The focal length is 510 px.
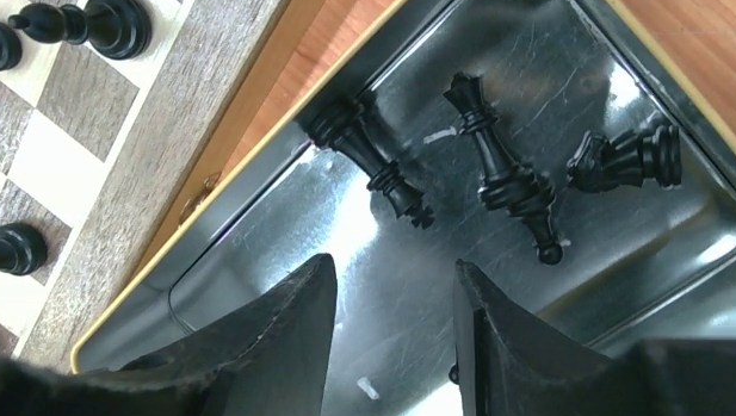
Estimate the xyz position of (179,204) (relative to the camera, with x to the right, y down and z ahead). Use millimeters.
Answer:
(-64, -1, 181)

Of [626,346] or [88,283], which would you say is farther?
[88,283]

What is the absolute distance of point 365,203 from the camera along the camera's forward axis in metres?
0.177

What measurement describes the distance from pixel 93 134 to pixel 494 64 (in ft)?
0.433

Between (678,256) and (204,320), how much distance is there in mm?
176

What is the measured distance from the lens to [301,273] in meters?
0.133

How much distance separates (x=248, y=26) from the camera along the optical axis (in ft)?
0.491

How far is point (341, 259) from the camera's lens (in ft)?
0.614

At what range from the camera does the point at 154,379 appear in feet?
0.220

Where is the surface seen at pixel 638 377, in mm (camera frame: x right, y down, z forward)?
(20, 13, 36)

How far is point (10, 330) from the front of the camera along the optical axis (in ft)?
0.708

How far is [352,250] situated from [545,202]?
0.229 ft

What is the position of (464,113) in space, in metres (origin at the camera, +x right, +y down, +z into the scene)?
(0.030, -0.029, 0.155)

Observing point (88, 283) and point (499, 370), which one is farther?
point (88, 283)

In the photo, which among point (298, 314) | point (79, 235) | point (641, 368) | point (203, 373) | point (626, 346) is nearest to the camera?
point (641, 368)

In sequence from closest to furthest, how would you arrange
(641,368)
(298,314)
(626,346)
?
(641,368)
(298,314)
(626,346)

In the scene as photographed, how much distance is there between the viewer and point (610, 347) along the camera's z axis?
165mm

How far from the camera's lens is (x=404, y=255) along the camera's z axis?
0.180 meters

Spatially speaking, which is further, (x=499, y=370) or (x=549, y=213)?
(x=549, y=213)

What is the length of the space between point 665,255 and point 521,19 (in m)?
0.085

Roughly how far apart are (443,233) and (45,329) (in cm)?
16.0

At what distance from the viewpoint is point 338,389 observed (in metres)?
0.204

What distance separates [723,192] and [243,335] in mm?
139
